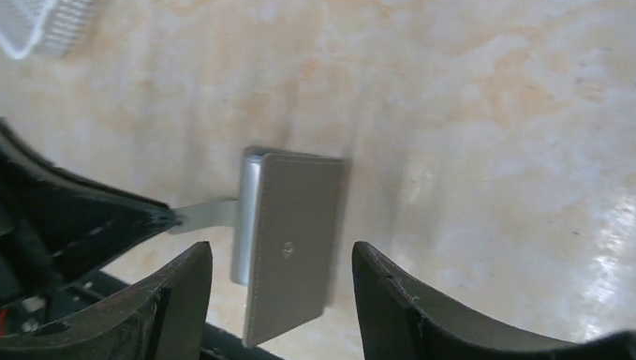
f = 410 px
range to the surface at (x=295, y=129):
29 centimetres
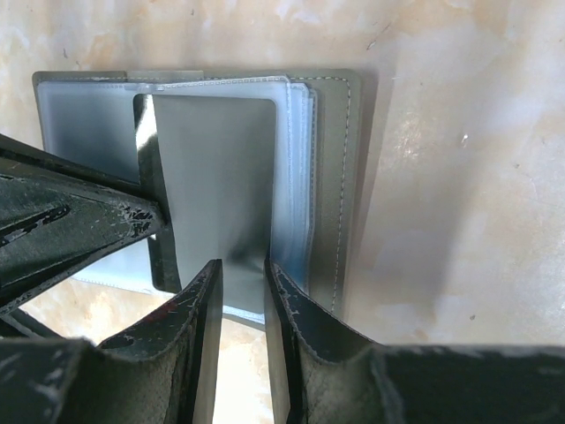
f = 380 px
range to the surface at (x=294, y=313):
9 centimetres
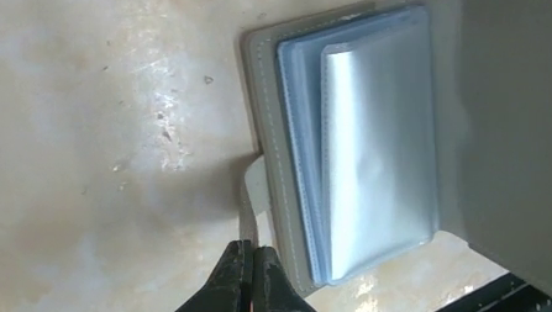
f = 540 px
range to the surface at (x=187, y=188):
18 centimetres
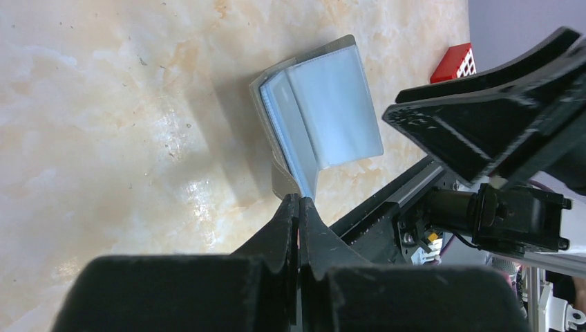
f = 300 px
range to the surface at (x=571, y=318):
104 centimetres
